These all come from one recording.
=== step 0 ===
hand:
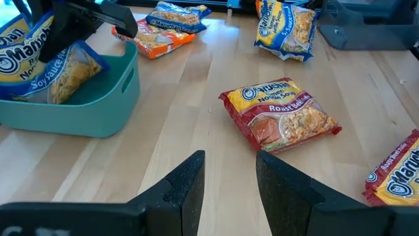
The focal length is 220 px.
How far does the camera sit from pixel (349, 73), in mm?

~419 mm

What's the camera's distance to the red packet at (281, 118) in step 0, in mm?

~283 mm

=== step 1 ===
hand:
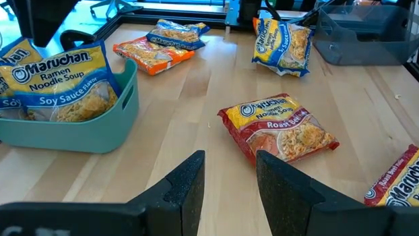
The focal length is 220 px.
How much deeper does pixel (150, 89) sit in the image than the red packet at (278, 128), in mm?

~125 mm

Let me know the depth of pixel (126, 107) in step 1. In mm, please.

~302 mm

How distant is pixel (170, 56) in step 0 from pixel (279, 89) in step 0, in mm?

~237 mm

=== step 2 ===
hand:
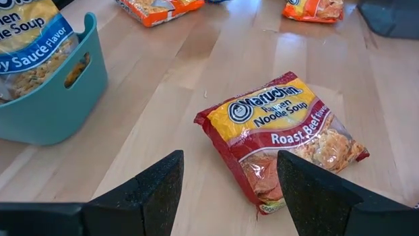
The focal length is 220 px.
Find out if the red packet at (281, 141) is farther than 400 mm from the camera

no

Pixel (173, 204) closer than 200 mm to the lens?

yes

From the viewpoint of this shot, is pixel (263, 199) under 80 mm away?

no

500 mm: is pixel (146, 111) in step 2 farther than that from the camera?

no

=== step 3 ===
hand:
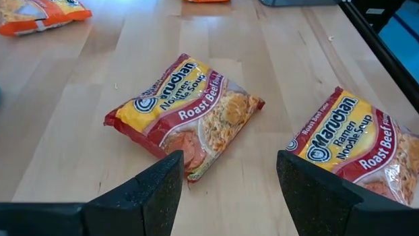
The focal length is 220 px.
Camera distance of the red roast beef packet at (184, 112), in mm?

~219 mm

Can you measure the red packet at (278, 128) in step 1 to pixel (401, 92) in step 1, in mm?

~315 mm

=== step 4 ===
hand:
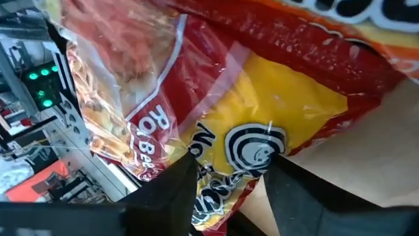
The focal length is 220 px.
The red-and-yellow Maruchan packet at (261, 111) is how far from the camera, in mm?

~81 mm

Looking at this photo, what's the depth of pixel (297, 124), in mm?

~81 mm

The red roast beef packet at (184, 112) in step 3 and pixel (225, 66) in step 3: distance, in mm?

~136 mm

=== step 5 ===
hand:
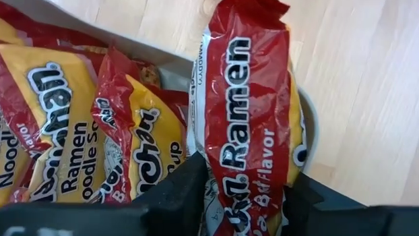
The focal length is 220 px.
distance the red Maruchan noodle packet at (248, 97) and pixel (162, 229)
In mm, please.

~51 mm

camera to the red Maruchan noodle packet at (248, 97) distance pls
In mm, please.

~77 mm

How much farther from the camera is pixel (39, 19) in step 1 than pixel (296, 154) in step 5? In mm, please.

172 mm

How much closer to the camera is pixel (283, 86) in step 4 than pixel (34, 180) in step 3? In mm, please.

131 mm

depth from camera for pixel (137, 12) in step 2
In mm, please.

~356 mm

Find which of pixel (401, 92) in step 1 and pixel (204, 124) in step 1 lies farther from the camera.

pixel (401, 92) in step 1

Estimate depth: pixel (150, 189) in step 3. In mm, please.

~65 mm

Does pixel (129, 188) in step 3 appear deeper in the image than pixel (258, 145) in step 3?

no

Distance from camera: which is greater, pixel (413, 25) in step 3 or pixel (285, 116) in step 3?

pixel (413, 25) in step 3

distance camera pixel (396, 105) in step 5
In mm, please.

~165 mm

